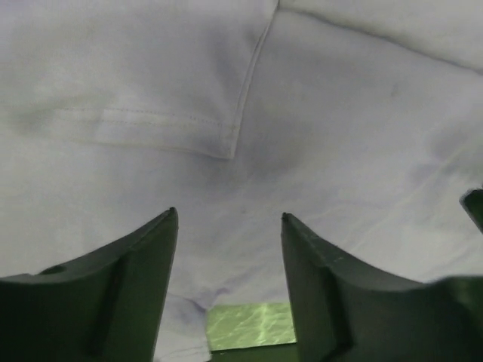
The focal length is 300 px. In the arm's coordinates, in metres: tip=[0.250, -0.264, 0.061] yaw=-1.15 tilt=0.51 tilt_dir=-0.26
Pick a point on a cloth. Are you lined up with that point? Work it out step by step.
Cloth: pixel (358, 141)
Where the gripper would land: (206, 174)
Error right in the picture ≈ 0.111 m
Error up in the picture ≈ 0.011 m
Picture right, in the arm's axes = (cos(yaw), sin(yaw)) = (cos(-1.15), sin(-1.15)) = (0.408, -0.913)
Picture up, in the arm's axes = (-sin(yaw), cos(yaw)) = (0.913, 0.408)
Move = error right × picture right + error up × picture up = 0.111 × (0.408, -0.913) + 0.011 × (0.913, 0.408) = (0.055, -0.097) m
Target = tip + move = (0.250, -0.264) + (0.055, -0.097) = (0.305, -0.361) m
Distance to move = √(0.055² + (-0.097)²) = 0.112 m
Lined up (within 0.02 m)? 0.112 ≥ 0.02, so no
